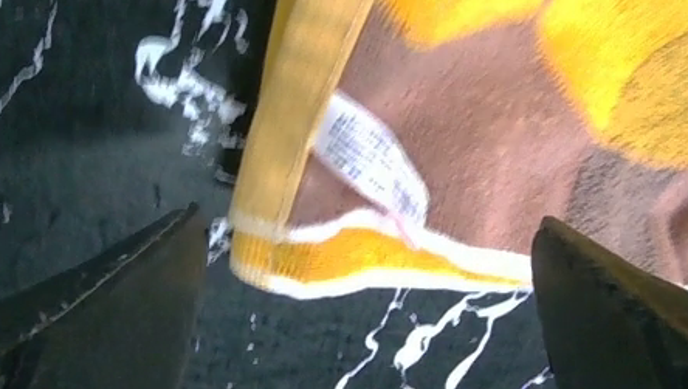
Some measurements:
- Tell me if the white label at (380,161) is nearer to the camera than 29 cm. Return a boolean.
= true
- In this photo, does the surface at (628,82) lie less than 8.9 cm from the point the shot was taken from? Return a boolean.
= false
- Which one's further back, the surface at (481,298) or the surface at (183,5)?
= surface at (481,298)
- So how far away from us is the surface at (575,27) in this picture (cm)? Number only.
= 18
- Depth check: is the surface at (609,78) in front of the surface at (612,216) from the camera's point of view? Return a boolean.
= true
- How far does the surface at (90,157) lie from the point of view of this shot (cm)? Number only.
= 17
